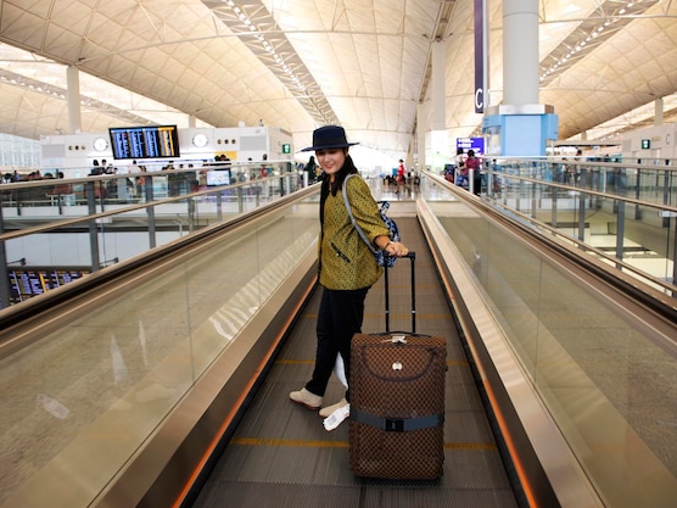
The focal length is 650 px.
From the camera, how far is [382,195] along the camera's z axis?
3055cm

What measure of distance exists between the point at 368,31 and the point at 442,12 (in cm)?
860

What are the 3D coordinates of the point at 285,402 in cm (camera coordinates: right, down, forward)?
(-35, 97, 429)

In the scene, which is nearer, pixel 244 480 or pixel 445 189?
pixel 244 480

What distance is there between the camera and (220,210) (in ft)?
36.6

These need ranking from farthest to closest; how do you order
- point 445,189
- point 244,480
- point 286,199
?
1. point 445,189
2. point 286,199
3. point 244,480

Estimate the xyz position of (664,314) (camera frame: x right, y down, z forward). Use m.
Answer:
(1.07, 0.20, 2.15)

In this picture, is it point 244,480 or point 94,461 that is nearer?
point 94,461

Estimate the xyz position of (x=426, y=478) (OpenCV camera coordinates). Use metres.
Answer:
(0.42, 1.07, 3.12)

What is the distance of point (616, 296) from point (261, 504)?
181cm

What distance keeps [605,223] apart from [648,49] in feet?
133

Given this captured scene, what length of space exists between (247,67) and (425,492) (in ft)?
161

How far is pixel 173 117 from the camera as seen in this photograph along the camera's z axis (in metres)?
66.3

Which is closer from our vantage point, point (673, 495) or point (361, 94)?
point (673, 495)

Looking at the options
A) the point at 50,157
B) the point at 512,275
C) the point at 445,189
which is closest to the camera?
the point at 512,275

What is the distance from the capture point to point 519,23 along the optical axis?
14.0 metres

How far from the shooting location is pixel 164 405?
3199 millimetres

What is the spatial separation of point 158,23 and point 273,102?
98.1 ft

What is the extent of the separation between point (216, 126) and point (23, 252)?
64.3m

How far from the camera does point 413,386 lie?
303 cm

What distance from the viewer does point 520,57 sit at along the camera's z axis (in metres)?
14.1

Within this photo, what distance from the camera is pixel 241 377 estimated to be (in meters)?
4.19

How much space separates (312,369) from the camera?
4889 mm
